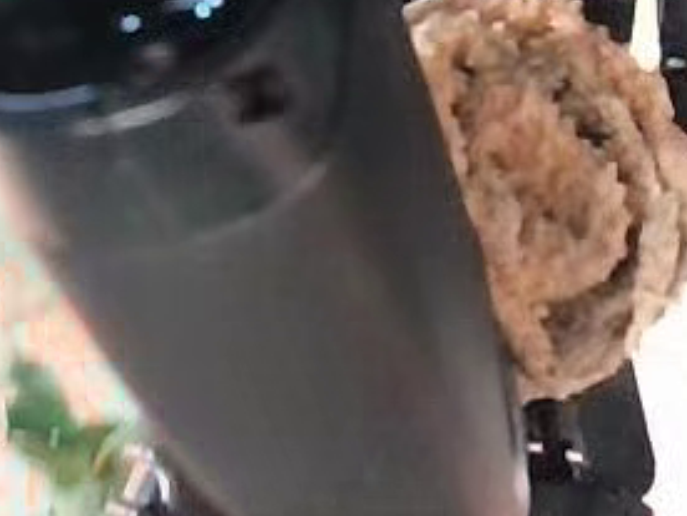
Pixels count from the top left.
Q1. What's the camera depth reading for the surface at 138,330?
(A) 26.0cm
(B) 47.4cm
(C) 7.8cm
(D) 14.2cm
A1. (C)

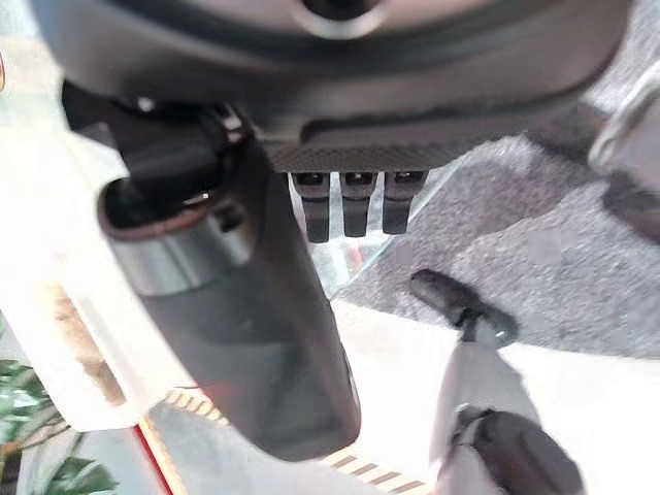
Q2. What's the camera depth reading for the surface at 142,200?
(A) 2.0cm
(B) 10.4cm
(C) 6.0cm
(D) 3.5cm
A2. (C)

